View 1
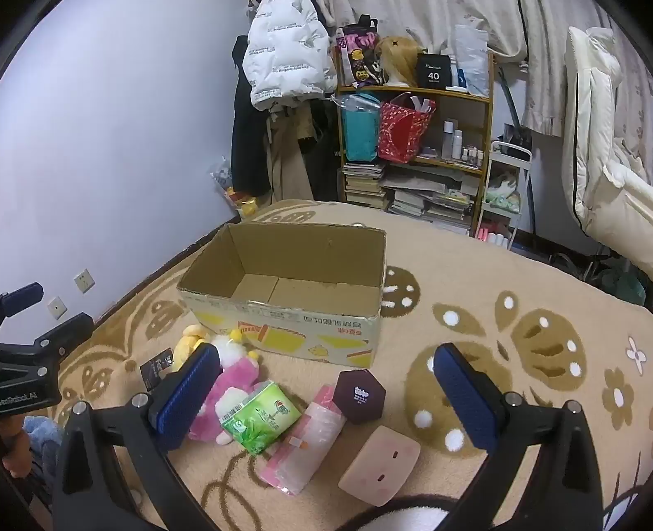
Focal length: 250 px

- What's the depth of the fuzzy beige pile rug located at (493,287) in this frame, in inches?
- approximately 15.0 inches
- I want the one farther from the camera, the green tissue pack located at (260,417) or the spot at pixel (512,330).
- the spot at pixel (512,330)
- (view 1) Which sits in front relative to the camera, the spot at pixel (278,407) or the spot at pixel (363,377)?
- the spot at pixel (278,407)
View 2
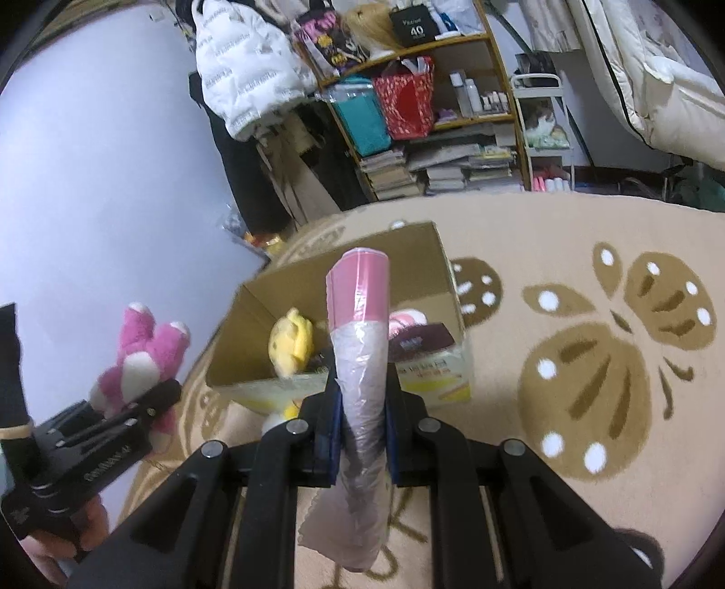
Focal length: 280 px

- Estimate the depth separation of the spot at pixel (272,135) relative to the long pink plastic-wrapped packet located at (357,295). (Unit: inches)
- approximately 33.0 inches
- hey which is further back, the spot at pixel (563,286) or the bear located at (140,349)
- the spot at pixel (563,286)
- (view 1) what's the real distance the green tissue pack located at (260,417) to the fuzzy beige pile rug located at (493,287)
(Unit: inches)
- approximately 16.3 inches
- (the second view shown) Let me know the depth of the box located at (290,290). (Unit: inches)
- approximately 13.2 inches
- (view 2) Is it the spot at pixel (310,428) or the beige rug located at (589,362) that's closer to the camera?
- the spot at pixel (310,428)
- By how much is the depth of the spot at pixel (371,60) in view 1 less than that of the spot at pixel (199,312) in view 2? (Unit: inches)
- 11.3 inches
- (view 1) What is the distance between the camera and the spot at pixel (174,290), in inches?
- approximately 17.8 inches
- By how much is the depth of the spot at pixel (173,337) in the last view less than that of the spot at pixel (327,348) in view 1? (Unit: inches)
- 4.6 inches
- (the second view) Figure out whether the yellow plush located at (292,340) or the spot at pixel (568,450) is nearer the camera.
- the spot at pixel (568,450)
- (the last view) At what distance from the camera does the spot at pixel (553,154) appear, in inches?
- approximately 28.9 inches
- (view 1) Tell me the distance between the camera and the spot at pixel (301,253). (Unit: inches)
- approximately 15.1 inches
